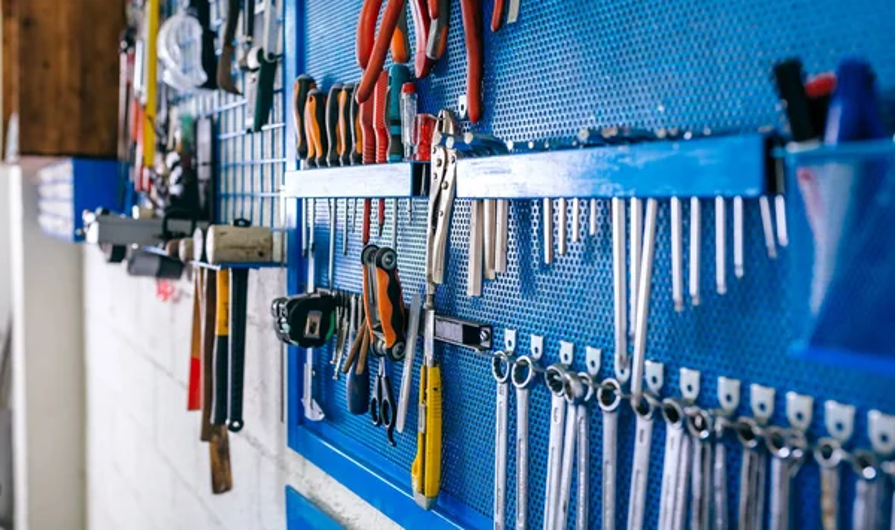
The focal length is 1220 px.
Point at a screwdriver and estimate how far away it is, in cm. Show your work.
Pixel: (333, 163)
Edge pixels: (331, 287), (334, 84)
Size in pixels = √((334 - 331)² + (287 - 84)²) = 203 px
Physical size ≈ 22.1 cm
Distance from the camera = focal length · physical size / size in pixels = 1220 · 22.1 / 203 = 132.8 cm
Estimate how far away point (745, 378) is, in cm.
92.1
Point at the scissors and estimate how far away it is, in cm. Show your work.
Pixel: (384, 403)
Edge pixels: (379, 360), (388, 442)
Size in pixels = √((388 - 379)² + (442 - 360)²) = 82 px
Physical size ≈ 8.5 cm
Distance from the camera = focal length · physical size / size in pixels = 1220 · 8.5 / 82 = 126.5 cm
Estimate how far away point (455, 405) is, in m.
1.18
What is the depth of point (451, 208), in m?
1.13
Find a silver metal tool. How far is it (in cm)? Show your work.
Pixel: (643, 297)
Edge pixels: (636, 402), (652, 199)
Size in pixels = √((652 - 636)² + (402 - 199)²) = 204 px
Physical size ≈ 16.0 cm
Distance from the camera = focal length · physical size / size in pixels = 1220 · 16.0 / 204 = 95.7 cm
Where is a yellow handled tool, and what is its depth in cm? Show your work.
Pixel: (428, 424)
Edge pixels: (425, 508), (431, 309)
Size in pixels = √((431 - 425)² + (508 - 309)²) = 199 px
Physical size ≈ 19.2 cm
Distance from the camera = focal length · physical size / size in pixels = 1220 · 19.2 / 199 = 117.7 cm
